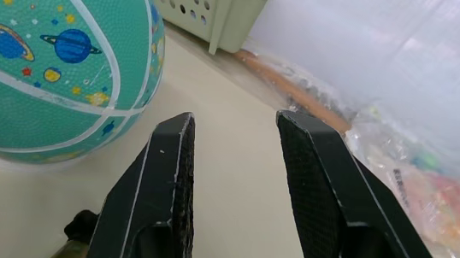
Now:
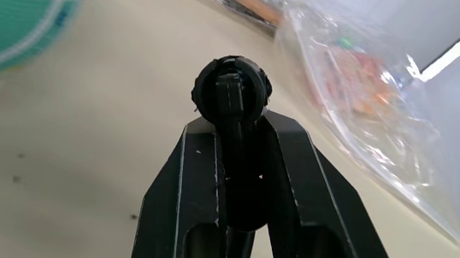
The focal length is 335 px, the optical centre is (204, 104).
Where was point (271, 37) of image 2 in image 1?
hidden
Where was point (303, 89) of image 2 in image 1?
hidden
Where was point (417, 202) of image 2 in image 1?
out of view
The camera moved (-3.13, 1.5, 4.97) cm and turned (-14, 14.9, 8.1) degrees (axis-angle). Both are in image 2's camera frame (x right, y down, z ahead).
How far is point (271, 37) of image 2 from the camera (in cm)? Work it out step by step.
In image 1: hidden, so can't triangulate
Depth ≈ 46.9 cm
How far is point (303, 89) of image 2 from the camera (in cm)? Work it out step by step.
In image 1: hidden, so can't triangulate
Depth ≈ 38.4 cm
